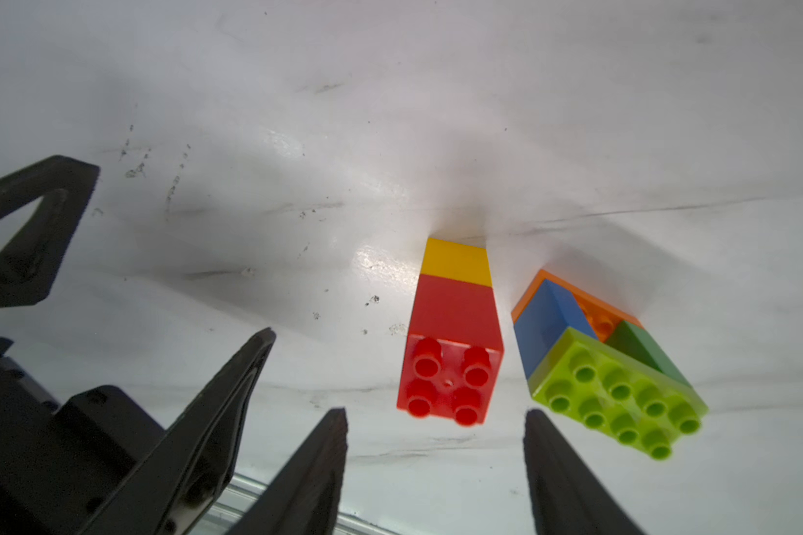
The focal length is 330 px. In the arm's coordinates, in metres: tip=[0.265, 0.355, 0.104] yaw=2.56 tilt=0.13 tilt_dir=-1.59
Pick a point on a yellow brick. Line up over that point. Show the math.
Yellow brick: at (453, 261)
Where the gripper would land: (439, 401)
Error right in the picture ≈ 0.003 m
Error up in the picture ≈ 0.023 m
Picture right, in the arm's axes = (cos(yaw), sin(yaw)) = (cos(2.56), sin(2.56)) = (-0.836, 0.549)
Picture up, in the arm's axes = (-sin(yaw), cos(yaw)) = (-0.549, -0.836)
Move = error right * picture right + error up * picture up = 0.003 * (-0.836, 0.549) + 0.023 * (-0.549, -0.836) = (-0.015, -0.018) m
Goal = tip + move = (0.265, 0.355) + (-0.015, -0.018) = (0.250, 0.337) m
Length of the move = sqrt((-0.015)^2 + (-0.018)^2) = 0.023 m
Lined up before moving (within 0.02 m)? 0.023 >= 0.02, so no
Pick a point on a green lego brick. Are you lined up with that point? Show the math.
Green lego brick: at (593, 385)
Where the gripper would land: (439, 401)
Error right in the picture ≈ 0.059 m
Error up in the picture ≈ -0.010 m (measured parallel to the ground, though from here the point appears above the landing spot)
Picture right, in the arm's axes = (cos(yaw), sin(yaw)) = (cos(2.56), sin(2.56)) = (-0.836, 0.549)
Picture up, in the arm's axes = (-sin(yaw), cos(yaw)) = (-0.549, -0.836)
Move = error right * picture right + error up * picture up = 0.059 * (-0.836, 0.549) + (-0.010) * (-0.549, -0.836) = (-0.044, 0.041) m
Goal = tip + move = (0.265, 0.355) + (-0.044, 0.041) = (0.221, 0.396) m
Length of the move = sqrt((-0.044)^2 + 0.041^2) = 0.060 m
Lined up (within 0.02 m)? 0.060 >= 0.02, so no
